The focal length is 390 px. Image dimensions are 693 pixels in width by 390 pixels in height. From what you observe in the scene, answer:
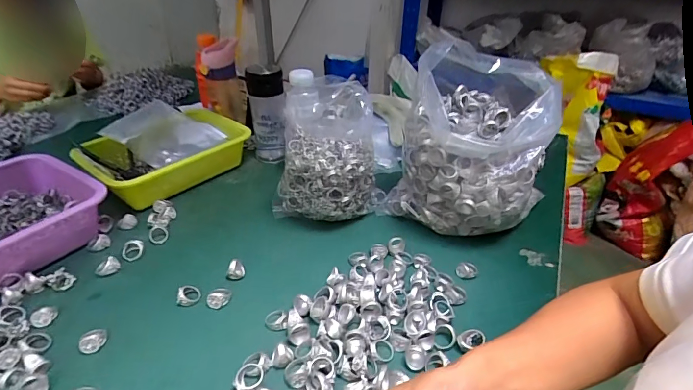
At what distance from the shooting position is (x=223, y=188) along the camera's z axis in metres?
0.714

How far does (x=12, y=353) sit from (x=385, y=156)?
63.7 cm

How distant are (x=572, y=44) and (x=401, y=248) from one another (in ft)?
4.906

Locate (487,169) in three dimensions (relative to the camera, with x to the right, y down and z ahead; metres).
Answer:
(0.191, -0.034, 0.529)

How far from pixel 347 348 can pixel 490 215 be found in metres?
0.262

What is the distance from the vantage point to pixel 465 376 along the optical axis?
10.77 inches

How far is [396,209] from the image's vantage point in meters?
0.635

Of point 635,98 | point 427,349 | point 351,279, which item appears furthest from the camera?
point 635,98

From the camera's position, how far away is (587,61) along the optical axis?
4.697 ft

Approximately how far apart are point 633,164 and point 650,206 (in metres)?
0.176

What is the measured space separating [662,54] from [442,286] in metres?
1.679

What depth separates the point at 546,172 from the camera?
694 millimetres

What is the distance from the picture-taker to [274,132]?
774 mm

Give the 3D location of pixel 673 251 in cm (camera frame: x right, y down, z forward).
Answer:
(27.7, 4.8, 33.0)

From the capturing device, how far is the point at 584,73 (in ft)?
4.731

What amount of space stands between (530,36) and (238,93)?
4.681ft

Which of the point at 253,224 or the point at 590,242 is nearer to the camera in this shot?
the point at 253,224

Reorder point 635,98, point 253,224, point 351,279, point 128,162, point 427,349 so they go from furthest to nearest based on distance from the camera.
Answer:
1. point 635,98
2. point 128,162
3. point 253,224
4. point 351,279
5. point 427,349

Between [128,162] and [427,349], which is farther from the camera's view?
[128,162]

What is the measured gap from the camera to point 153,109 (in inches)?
29.99

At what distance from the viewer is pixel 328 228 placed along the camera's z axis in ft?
2.043

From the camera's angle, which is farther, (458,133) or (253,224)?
(253,224)

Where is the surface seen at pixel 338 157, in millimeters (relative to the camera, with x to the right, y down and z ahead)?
(-12, -58, 591)
